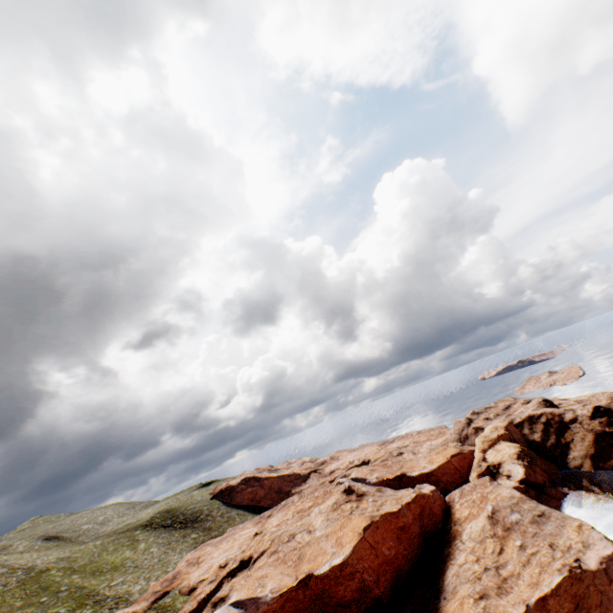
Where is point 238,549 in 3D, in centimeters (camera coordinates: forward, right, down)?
(5188, -1159, 4109)

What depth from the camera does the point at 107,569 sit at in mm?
54812

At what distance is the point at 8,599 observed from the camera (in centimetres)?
4831

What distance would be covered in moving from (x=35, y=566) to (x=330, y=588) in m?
58.9

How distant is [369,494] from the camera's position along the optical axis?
56312 millimetres

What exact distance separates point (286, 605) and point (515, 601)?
23.5 m

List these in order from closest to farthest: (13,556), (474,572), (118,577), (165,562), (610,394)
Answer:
(474,572), (118,577), (165,562), (13,556), (610,394)

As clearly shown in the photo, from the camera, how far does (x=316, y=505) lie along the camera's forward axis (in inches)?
2416

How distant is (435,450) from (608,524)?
3143 cm

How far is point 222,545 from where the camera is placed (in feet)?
184

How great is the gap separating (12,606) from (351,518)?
175 feet

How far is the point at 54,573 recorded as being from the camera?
180 ft

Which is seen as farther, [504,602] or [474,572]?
[474,572]

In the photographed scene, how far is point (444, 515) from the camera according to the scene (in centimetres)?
4991

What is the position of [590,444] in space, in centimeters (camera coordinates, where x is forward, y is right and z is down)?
(5528, 5122, 2496)

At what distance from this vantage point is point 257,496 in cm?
7856

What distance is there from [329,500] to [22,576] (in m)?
56.0

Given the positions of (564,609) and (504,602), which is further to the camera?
(504,602)

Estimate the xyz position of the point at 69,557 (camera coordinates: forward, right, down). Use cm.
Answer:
(5972, -4619, 4899)

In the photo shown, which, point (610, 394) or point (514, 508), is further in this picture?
point (610, 394)

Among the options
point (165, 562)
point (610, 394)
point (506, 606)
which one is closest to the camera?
point (506, 606)

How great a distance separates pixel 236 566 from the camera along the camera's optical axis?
4506cm

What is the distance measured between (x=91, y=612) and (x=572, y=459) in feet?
274
